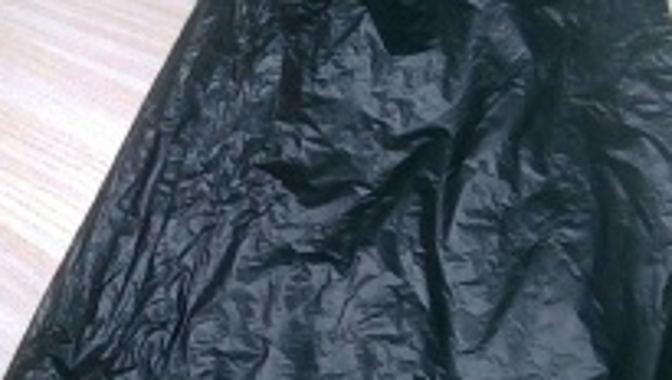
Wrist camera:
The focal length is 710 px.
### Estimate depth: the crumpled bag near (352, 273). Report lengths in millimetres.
149 millimetres.

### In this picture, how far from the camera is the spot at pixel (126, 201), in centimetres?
Maybe 15.7 centimetres.

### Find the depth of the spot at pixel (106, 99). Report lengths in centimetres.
Around 18.3 centimetres.

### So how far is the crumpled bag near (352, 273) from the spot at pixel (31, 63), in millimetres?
111 millimetres or so.

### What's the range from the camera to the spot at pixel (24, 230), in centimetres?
It's about 15.2 centimetres away.

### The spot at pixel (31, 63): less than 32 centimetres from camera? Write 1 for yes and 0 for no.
1

